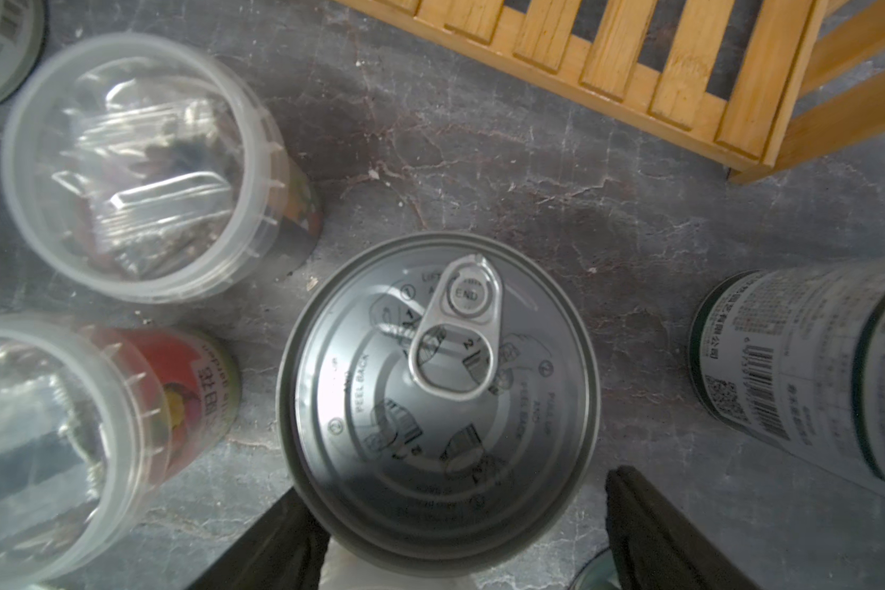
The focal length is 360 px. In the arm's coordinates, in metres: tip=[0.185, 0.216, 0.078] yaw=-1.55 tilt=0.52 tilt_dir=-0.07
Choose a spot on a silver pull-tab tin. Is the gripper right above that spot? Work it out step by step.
Silver pull-tab tin: at (438, 385)
Spot straight below the gripper: (471, 500)
Error right in the image ≈ -0.008 m
Error up in the image ≈ 0.031 m
Image right, in the arm's axes = (cos(yaw), sin(yaw)) = (cos(-1.55), sin(-1.55)) = (0.021, -1.000)
Image up, in the arm's axes = (-sin(yaw), cos(yaw)) = (1.000, 0.021)
Move = error right * image right + error up * image up = -0.008 * (0.021, -1.000) + 0.031 * (1.000, 0.021) = (0.031, 0.009) m
Goal = tip + move = (0.185, 0.216) + (0.031, 0.009) = (0.216, 0.225) m
Distance to move = sqrt(0.031^2 + 0.009^2) = 0.032 m
Lined up (within 0.02 m)? 0.032 >= 0.02, so no
